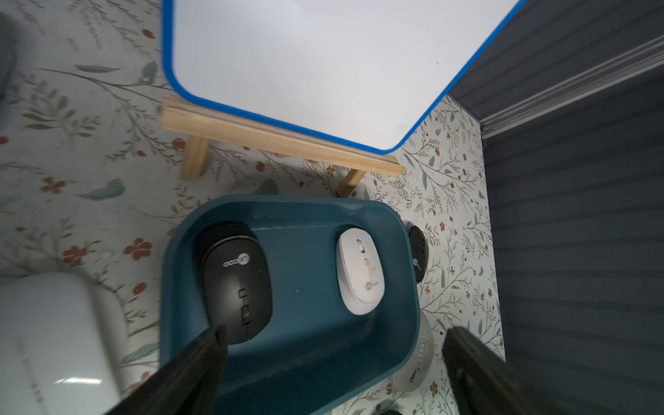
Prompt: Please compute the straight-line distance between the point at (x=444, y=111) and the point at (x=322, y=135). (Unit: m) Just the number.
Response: 0.457

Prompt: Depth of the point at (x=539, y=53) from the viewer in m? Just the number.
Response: 0.494

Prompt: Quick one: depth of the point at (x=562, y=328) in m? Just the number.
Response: 0.492

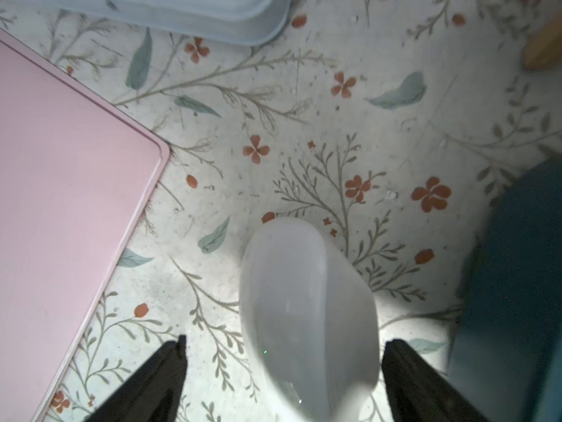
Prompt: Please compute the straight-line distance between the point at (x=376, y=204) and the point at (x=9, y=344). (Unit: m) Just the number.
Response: 0.249

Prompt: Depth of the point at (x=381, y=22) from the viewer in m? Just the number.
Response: 0.123

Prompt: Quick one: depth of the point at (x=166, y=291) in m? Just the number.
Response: 0.156

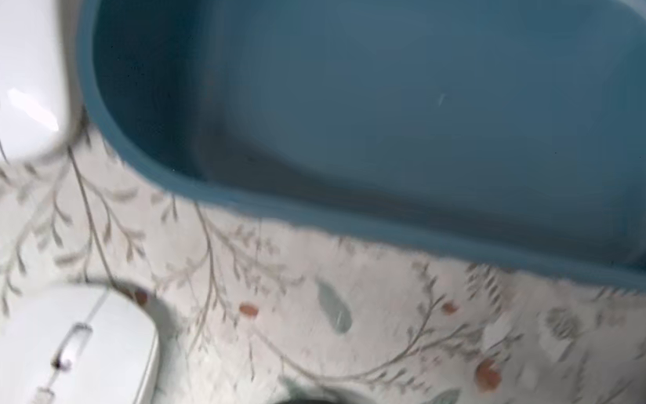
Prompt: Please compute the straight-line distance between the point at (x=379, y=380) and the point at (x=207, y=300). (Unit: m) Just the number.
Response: 0.079

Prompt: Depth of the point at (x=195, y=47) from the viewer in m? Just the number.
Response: 0.255

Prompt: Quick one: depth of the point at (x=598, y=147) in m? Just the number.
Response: 0.232

